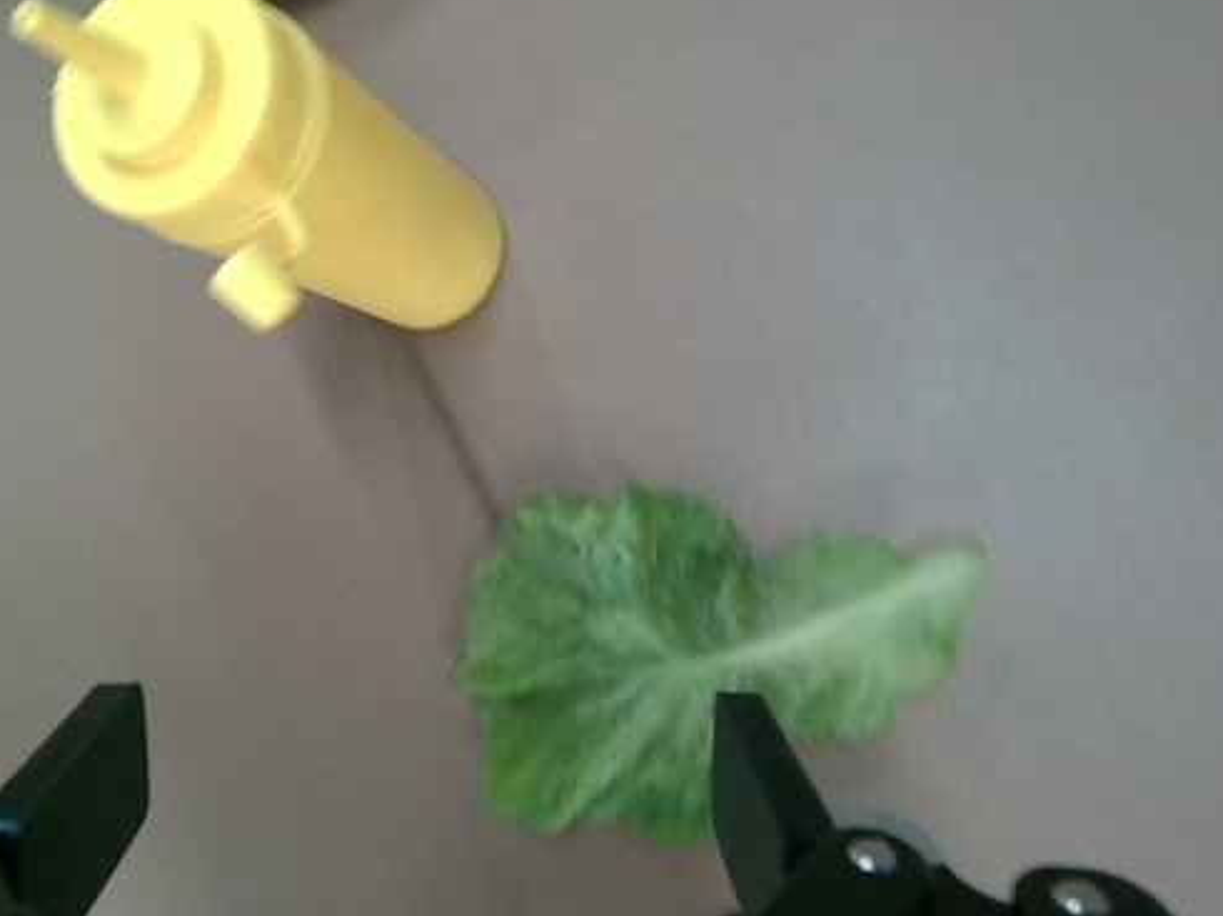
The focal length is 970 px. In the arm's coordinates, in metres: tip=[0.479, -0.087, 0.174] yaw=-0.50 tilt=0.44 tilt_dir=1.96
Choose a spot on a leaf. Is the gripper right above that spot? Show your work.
Leaf: pixel (697, 645)
Spot straight below the gripper: (634, 618)
Gap right in the picture ≈ 0.020 m
Gap up in the picture ≈ -0.009 m
Picture right, in the arm's axes = (cos(yaw), sin(yaw)) = (cos(-0.50), sin(-0.50)) = (0.878, -0.479)
Picture up, in the arm's axes = (-sin(yaw), cos(yaw)) = (0.479, 0.878)
Move = gap right * picture right + gap up * picture up = 0.020 * (0.878, -0.479) + (-0.009) * (0.479, 0.878) = (0.013, -0.017) m
Target = tip + move = (0.479, -0.087) + (0.013, -0.017) = (0.492, -0.104) m
Distance to move = sqrt(0.013^2 + (-0.017)^2) = 0.021 m
Lined up (within 0.02 m)? 0.021 >= 0.02, so no
